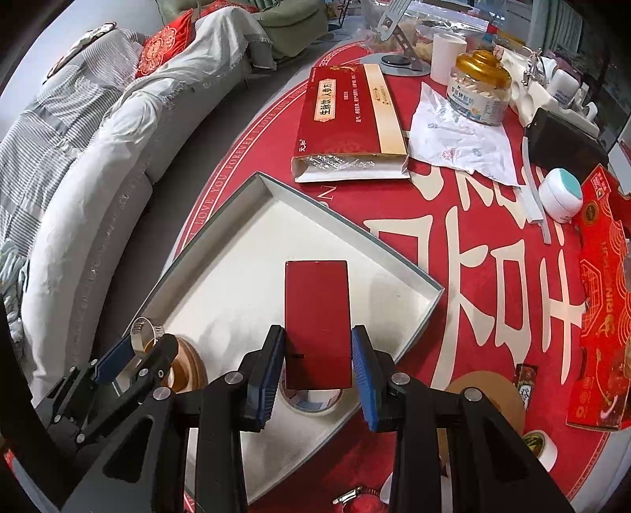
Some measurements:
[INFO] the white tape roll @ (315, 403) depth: 15 centimeters
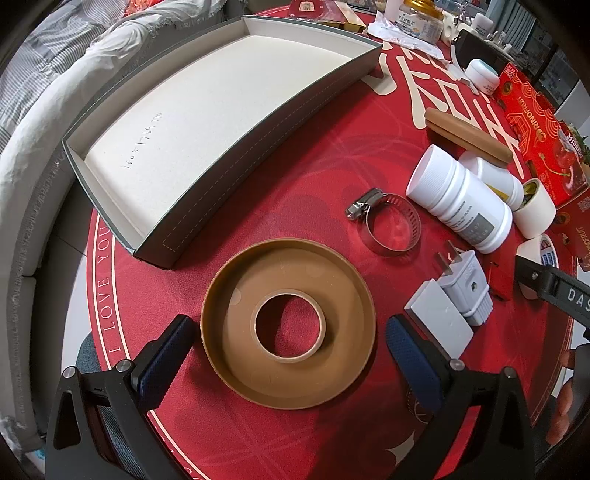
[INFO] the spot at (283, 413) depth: 10 centimeters
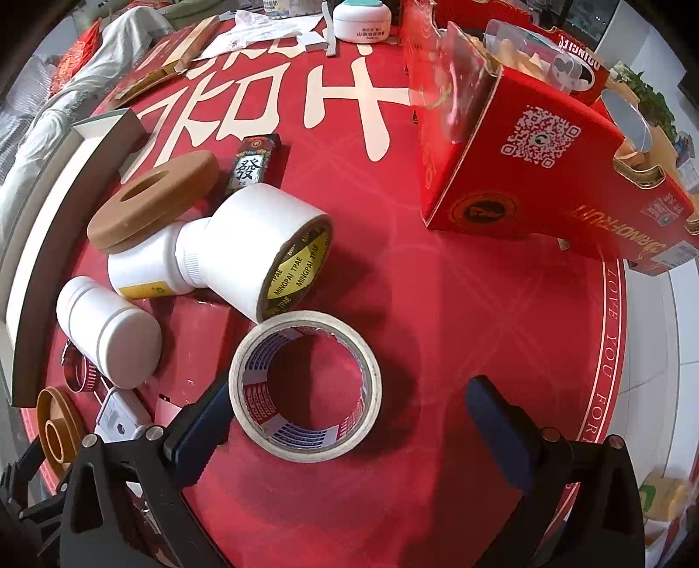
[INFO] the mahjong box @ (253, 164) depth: 13 centimeters
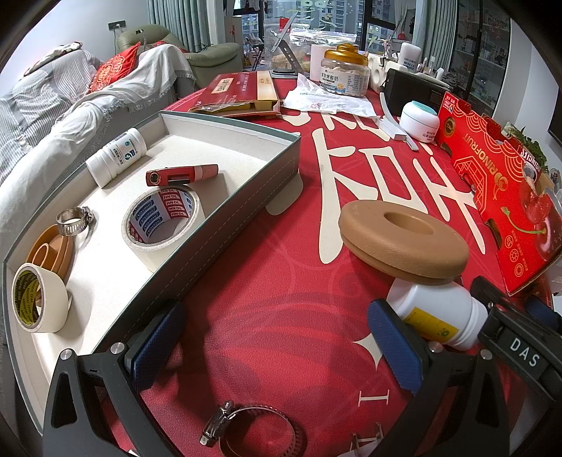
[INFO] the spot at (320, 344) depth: 10 centimeters
